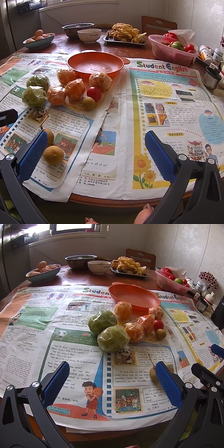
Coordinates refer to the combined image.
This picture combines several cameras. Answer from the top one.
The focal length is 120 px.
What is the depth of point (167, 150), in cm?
7.3
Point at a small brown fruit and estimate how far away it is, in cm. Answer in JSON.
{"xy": [53, 154], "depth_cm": 13.5}
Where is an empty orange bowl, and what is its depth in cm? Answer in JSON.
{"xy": [95, 65], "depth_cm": 33.6}
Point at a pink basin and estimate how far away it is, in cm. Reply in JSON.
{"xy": [172, 52], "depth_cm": 30.3}
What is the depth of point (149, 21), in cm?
94.3
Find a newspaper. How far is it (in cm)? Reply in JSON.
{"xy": [166, 106], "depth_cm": 21.4}
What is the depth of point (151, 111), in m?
0.207
